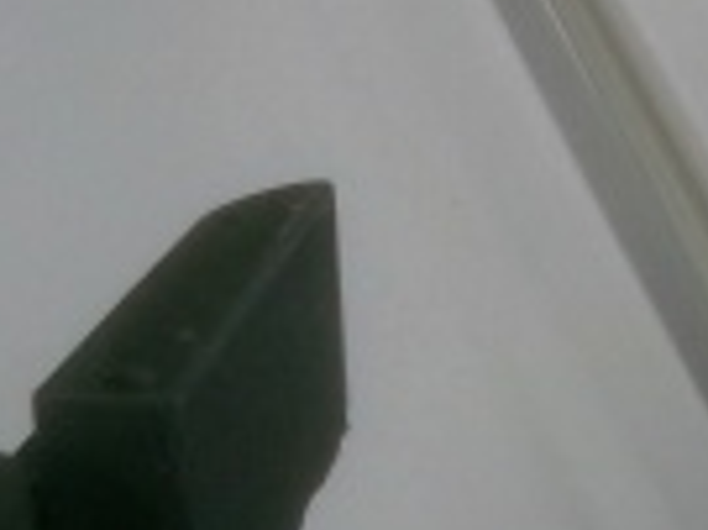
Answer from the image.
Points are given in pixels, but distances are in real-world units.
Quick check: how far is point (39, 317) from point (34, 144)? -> My estimate is 4.5 cm.
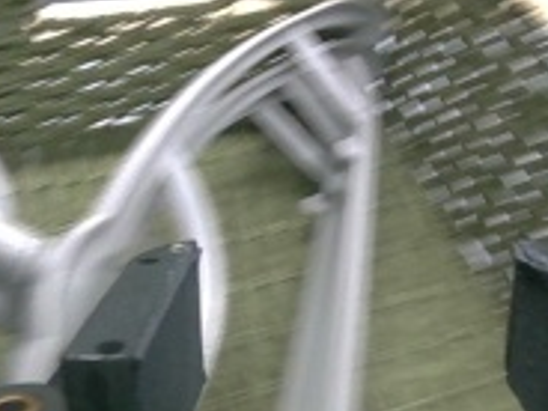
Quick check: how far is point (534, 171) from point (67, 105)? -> My estimate is 21.4 cm.
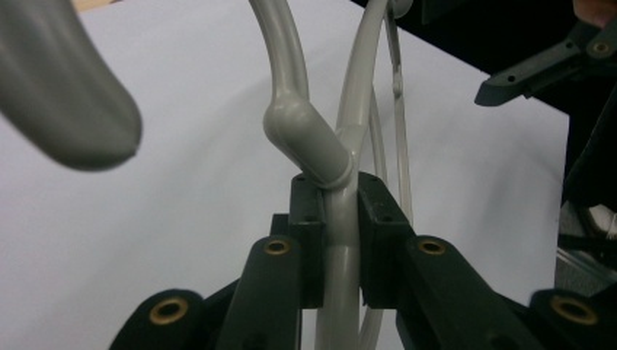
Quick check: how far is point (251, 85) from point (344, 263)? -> My estimate is 26.6 cm.
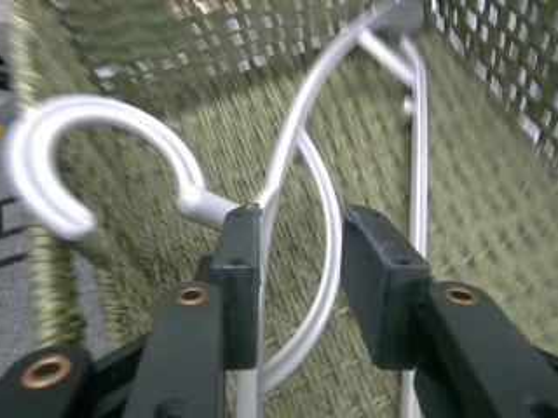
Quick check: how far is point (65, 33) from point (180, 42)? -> My estimate is 6.6 cm.
